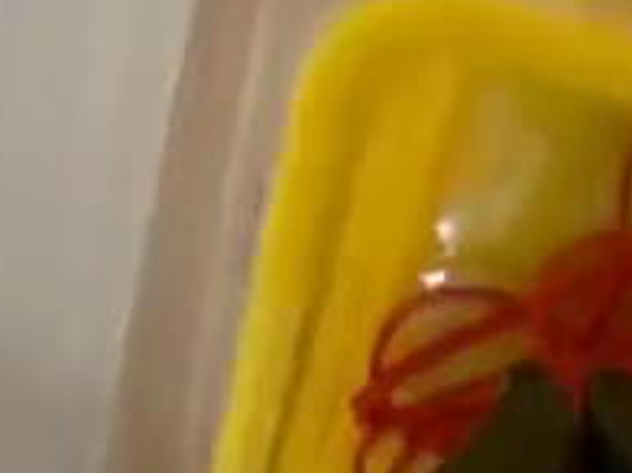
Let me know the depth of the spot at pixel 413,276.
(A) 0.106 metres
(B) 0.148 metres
(B)
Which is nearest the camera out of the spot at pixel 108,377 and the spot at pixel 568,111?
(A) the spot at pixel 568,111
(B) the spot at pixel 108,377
(A)
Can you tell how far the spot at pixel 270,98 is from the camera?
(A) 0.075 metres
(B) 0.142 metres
(B)
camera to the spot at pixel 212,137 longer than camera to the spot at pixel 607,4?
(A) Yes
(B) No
(A)
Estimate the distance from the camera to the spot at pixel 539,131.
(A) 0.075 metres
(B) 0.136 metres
(B)
